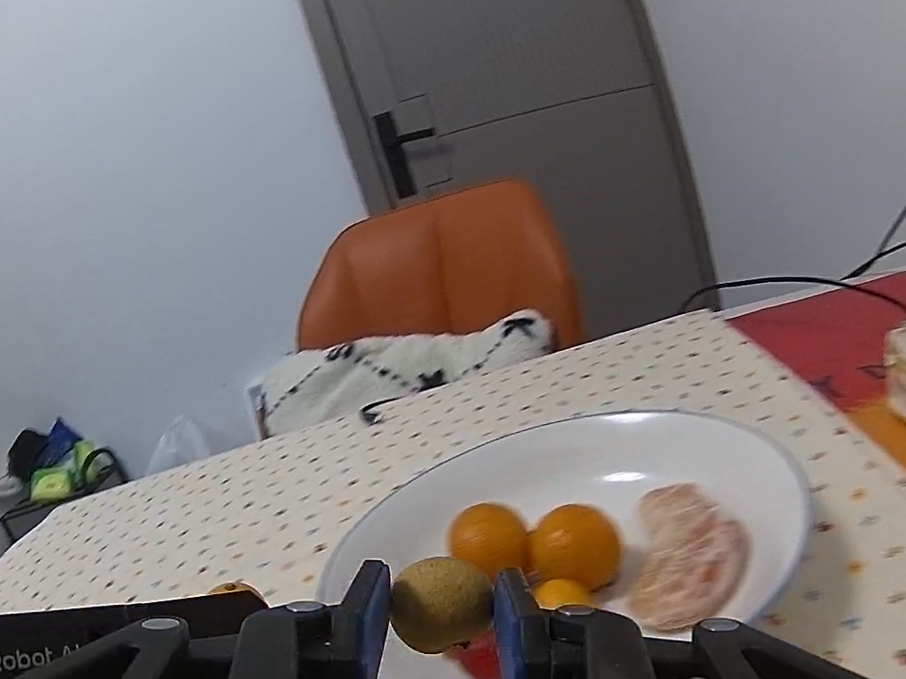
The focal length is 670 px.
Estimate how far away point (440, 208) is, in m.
1.06
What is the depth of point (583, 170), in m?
1.70
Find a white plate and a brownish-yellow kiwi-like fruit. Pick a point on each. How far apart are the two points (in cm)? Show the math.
White plate: pixel (603, 460), depth ≈ 34.0 cm
Brownish-yellow kiwi-like fruit: pixel (439, 597), depth ≈ 12.7 cm
Difference across the image ≈ 8.4 cm
Depth difference = 34.0 − 12.7 = 21.3 cm
Total distance = √(difference across the image² + depth difference²) = √(8.4² + 21.3²) = 22.9 cm
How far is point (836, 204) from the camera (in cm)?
102.7
